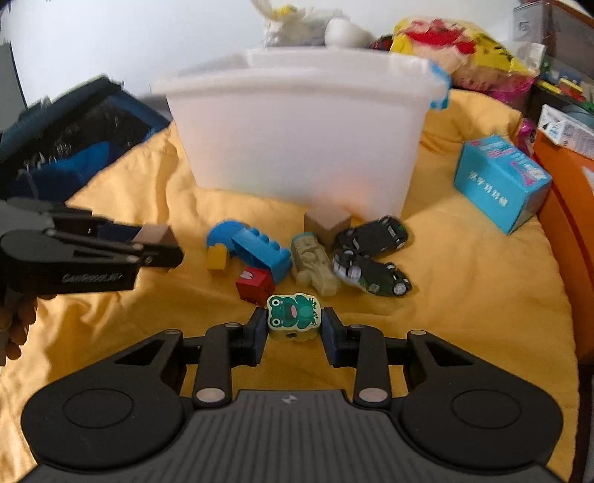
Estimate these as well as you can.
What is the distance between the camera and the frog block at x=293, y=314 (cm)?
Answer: 12.6 centimeters
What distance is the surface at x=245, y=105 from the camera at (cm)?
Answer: 20.6 centimeters
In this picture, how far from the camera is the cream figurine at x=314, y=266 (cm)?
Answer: 20.3 centimeters
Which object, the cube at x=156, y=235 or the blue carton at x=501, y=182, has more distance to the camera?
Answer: the blue carton
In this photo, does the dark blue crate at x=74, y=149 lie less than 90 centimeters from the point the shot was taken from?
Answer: yes
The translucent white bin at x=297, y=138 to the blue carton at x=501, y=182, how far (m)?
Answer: 0.216 meters
